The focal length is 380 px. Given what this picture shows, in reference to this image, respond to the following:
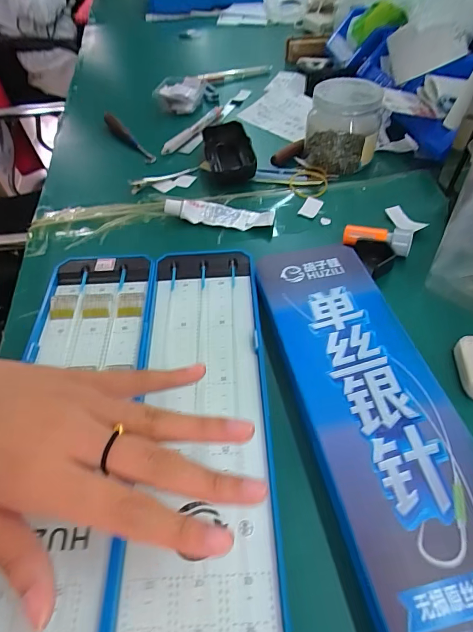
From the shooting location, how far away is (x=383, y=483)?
20.7cm

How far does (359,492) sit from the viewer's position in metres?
0.205

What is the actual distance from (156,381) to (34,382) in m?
0.064

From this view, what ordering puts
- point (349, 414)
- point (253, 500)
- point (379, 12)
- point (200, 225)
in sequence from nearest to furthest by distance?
1. point (253, 500)
2. point (349, 414)
3. point (200, 225)
4. point (379, 12)

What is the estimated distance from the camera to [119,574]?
20.0 cm

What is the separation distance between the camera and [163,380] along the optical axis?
0.224 meters

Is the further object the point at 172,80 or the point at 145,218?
the point at 172,80

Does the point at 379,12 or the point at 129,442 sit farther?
the point at 379,12

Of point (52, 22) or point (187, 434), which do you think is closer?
point (187, 434)

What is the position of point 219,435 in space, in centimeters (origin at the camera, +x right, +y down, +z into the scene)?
(-0.9, 5.9, 19.0)

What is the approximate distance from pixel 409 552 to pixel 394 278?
22.8 centimetres

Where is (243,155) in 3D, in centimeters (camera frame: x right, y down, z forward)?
(0.9, -20.1, 48.1)

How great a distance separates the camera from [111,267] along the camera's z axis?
34.8 cm

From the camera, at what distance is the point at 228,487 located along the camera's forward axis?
0.591 feet

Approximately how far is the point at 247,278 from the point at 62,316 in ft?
0.519

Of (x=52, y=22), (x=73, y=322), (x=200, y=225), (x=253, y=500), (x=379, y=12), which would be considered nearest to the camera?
(x=253, y=500)

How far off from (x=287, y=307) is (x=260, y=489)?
0.144 m

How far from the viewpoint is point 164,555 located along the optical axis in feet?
0.672

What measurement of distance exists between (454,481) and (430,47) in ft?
1.661

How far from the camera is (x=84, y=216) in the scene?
411 millimetres

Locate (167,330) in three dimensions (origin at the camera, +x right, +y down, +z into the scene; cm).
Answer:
(-5.5, 1.2, 30.5)

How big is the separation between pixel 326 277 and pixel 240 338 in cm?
8.8

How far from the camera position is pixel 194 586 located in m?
0.197
